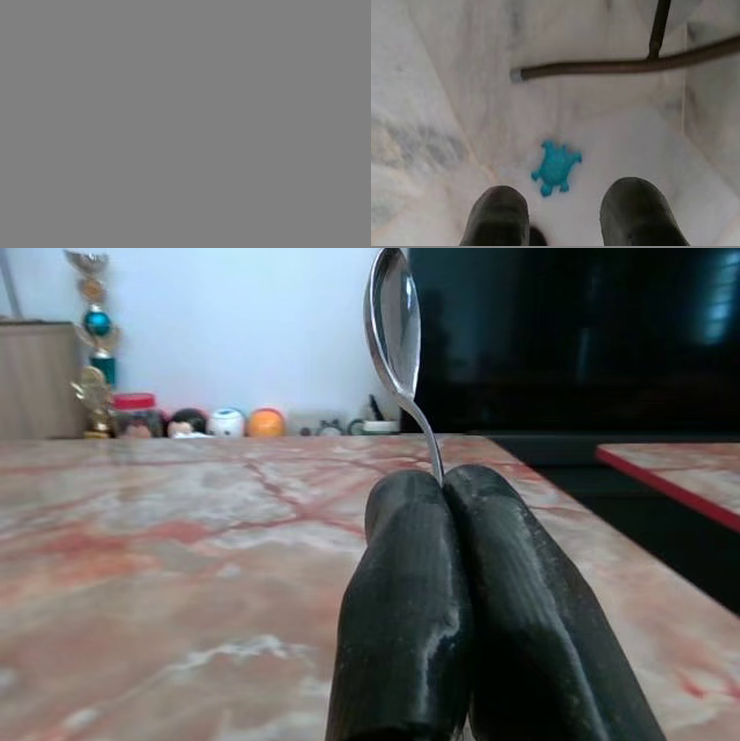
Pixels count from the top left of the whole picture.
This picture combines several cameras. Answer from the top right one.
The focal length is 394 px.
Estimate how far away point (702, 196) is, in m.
0.665
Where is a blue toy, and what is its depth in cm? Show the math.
Location: (557, 166)
Edge pixels: (545, 197), (564, 144)
Size in the image = √((564 - 545)² + (197 - 144)²) = 56 px
Actual size ≈ 9.4 cm
Depth = focal length × actual size / size in the image = 394 × 9.4 / 56 = 66.1 cm
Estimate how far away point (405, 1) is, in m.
0.662
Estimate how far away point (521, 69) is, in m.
0.657
